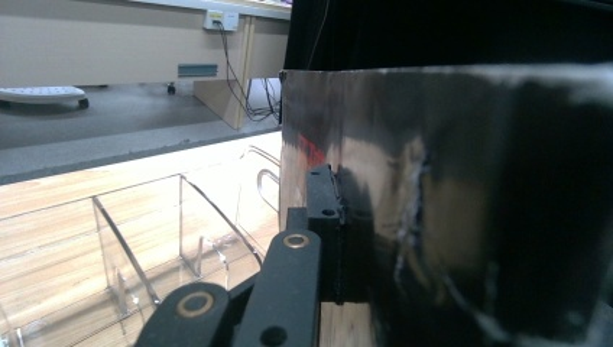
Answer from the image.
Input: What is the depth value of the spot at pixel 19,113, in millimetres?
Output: Around 1598 millimetres
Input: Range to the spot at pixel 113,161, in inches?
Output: Around 58 inches
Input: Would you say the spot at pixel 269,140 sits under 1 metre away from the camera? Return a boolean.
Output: True
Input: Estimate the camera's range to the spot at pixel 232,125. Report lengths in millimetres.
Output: Around 2030 millimetres
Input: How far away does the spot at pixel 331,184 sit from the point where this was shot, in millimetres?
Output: Around 104 millimetres
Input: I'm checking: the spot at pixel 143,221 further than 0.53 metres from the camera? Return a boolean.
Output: False
